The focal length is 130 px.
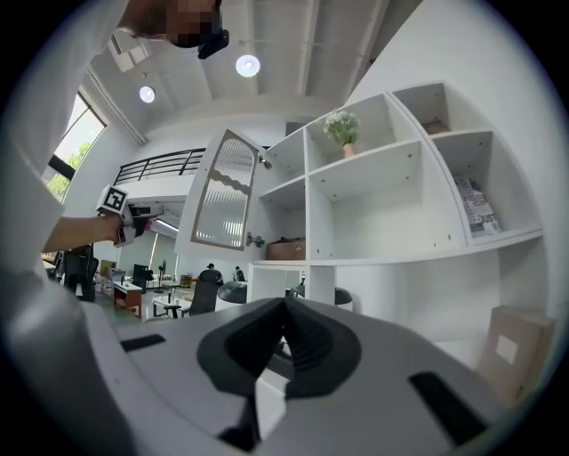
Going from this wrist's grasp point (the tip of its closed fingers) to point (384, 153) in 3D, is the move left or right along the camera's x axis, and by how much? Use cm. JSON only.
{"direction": "right", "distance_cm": 30.6}

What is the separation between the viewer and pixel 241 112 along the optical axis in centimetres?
280.3

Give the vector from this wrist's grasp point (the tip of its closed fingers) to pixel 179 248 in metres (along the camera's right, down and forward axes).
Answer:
(-0.321, 0.003, 0.242)

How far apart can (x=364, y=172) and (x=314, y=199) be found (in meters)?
0.204

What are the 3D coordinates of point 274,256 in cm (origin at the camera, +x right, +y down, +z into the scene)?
(-4.4, 10.1, 52.5)

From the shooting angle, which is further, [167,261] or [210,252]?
[167,261]

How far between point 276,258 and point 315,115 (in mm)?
4057

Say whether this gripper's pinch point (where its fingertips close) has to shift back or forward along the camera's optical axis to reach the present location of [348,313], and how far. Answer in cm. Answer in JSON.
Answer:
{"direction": "back", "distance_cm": 3.2}

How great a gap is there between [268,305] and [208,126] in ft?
14.404

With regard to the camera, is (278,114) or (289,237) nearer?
(289,237)

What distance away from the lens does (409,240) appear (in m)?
0.388

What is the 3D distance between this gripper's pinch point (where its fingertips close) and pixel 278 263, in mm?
348

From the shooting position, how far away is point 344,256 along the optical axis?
541 millimetres

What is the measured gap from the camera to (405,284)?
0.656 meters

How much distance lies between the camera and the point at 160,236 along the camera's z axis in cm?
499.5

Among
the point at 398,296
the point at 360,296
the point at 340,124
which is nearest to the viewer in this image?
the point at 340,124

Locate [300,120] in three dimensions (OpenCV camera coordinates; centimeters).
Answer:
(41.7, -295.3, 299.3)

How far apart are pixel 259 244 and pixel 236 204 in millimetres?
200

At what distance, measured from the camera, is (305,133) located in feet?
1.744

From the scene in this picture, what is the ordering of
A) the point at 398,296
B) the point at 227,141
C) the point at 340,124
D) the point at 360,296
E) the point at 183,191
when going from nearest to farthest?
the point at 340,124 < the point at 227,141 < the point at 398,296 < the point at 360,296 < the point at 183,191

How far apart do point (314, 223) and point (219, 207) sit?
14.05 inches

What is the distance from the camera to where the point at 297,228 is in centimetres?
72.0

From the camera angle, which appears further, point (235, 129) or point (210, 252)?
point (235, 129)

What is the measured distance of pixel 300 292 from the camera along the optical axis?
126.2 cm

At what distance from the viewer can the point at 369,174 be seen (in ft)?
1.351

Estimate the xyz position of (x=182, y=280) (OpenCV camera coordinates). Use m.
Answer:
(-5.078, 2.441, 5.451)

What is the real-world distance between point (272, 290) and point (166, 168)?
3.770 meters
